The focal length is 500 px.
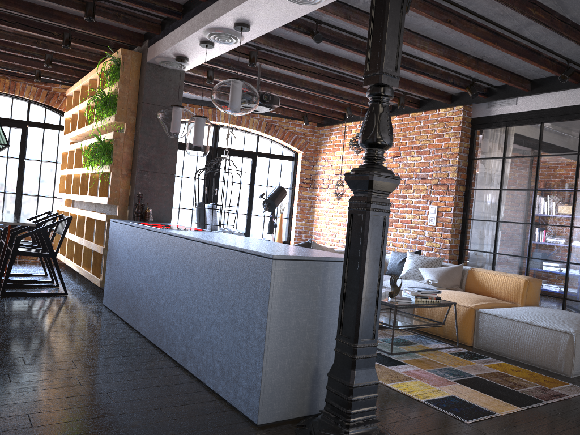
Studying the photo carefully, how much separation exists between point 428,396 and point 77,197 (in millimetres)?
4816

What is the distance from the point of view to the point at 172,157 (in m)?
5.17

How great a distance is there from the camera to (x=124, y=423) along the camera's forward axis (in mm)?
2339

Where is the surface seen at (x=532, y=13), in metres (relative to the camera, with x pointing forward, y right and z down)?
(3.56, 1.72, -1.47)

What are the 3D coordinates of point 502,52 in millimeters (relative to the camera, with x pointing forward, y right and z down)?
(4684, 1978, -1565)

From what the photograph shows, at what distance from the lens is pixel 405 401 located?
9.81ft

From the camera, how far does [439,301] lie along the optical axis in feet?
14.2

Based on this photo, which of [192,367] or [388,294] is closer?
[192,367]

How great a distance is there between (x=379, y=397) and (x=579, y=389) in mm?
1568

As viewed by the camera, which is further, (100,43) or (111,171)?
(100,43)

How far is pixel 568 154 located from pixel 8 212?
42953mm

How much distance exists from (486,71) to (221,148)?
15.2ft

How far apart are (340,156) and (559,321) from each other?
4.57 m

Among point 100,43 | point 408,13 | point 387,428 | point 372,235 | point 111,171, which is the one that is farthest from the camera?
point 100,43

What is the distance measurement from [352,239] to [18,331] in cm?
274

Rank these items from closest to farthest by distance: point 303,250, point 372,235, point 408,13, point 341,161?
point 372,235 < point 303,250 < point 408,13 < point 341,161

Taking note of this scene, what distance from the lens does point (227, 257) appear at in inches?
110

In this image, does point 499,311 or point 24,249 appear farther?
point 24,249

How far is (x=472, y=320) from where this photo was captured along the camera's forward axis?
457 cm

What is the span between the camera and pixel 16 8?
4459 millimetres

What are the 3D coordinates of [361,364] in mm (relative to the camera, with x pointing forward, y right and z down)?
(2338, 334, 669)

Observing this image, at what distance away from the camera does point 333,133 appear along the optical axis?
8.21 metres

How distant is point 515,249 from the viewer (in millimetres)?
5688
